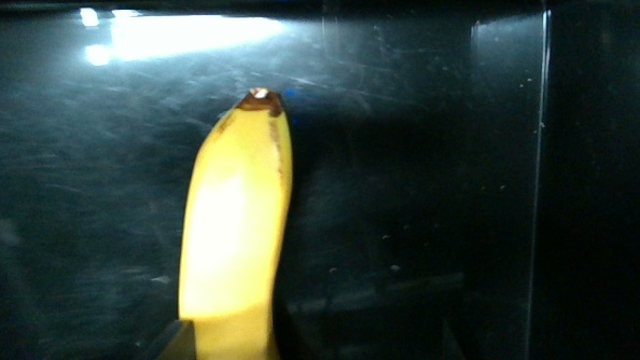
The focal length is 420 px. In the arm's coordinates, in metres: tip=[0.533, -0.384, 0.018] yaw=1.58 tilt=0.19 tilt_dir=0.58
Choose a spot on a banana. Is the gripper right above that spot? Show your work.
Banana: at (232, 274)
Going straight down, the gripper lands at: (319, 293)
Error right in the image ≈ -0.030 m
Error up in the image ≈ 0.030 m
Image right, in the arm's axes = (cos(yaw), sin(yaw)) = (cos(1.58), sin(1.58)) = (-0.009, 1.000)
Image up, in the arm's axes = (-sin(yaw), cos(yaw)) = (-1.000, -0.009)
Move = error right × image right + error up × image up = -0.030 × (-0.009, 1.000) + 0.030 × (-1.000, -0.009) = (-0.030, -0.030) m
New position = tip + move = (0.533, -0.384) + (-0.030, -0.030) = (0.503, -0.414) m
Distance to move = √((-0.030)² + (-0.030)²) = 0.042 m
Lined up (within 0.02 m)? 0.042 ≥ 0.02, so no
